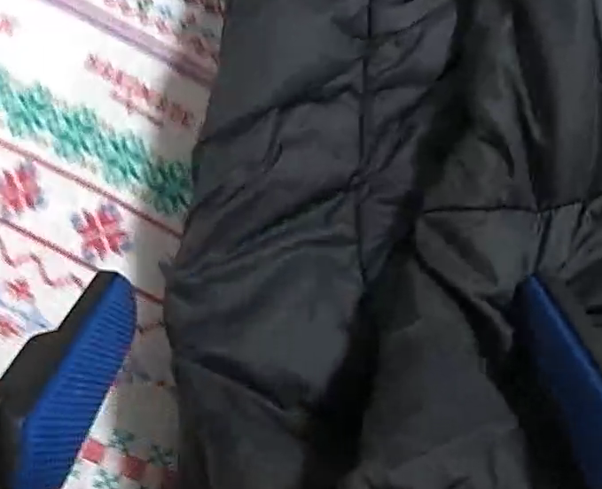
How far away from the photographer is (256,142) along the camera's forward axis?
0.131 m

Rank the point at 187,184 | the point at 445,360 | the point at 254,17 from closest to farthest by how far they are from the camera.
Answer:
the point at 445,360
the point at 254,17
the point at 187,184

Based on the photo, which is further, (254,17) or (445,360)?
(254,17)

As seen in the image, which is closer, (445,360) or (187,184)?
(445,360)

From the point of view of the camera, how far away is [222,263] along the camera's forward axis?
0.414 ft

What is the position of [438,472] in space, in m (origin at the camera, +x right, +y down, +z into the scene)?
(0.026, 0.046, 0.099)

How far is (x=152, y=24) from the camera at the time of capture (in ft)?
0.597

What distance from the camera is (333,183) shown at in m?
0.134

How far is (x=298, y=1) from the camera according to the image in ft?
0.440

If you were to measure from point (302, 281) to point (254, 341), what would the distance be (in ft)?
0.061

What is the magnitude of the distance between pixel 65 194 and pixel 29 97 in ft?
0.120

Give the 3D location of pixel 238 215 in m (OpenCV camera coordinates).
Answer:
(-0.015, -0.007, 0.127)

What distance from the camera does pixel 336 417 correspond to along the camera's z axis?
0.399 feet

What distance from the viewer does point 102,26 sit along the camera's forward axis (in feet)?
0.564

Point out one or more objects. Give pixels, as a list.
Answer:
- black puffer jacket (475, 128)

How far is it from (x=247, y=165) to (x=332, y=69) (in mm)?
35

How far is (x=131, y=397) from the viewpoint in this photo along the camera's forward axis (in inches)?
5.42

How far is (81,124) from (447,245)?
11.5 cm
